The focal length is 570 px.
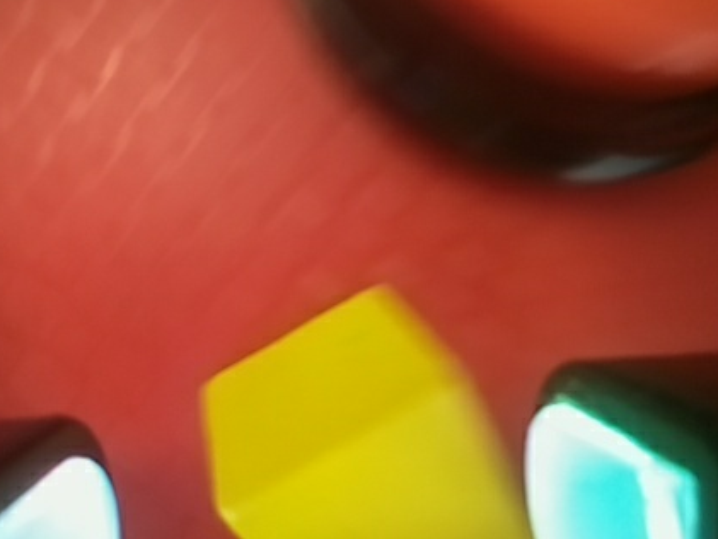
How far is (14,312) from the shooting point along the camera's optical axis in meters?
0.08

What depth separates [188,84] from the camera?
0.09 m

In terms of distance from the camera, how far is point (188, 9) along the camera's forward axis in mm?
84

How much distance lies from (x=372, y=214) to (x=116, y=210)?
0.04 metres

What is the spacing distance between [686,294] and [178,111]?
0.292ft

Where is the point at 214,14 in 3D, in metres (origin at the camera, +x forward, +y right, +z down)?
(0.085, -0.023, -0.040)

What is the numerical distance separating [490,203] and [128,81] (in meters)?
0.06

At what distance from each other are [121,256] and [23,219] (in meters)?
0.02

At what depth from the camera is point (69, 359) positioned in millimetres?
80

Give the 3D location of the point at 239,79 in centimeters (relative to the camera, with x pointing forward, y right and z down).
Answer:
(8.6, -1.9, -3.0)

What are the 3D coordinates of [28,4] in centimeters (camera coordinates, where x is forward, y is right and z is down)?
(7.9, -5.0, -4.0)

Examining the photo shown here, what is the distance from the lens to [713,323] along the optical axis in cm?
9.7

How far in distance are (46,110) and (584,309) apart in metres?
0.09

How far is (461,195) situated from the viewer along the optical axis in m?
0.09

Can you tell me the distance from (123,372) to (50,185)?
30 mm

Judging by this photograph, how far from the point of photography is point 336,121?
8.8 cm

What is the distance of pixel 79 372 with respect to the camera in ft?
0.27

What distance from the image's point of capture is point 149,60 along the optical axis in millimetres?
83
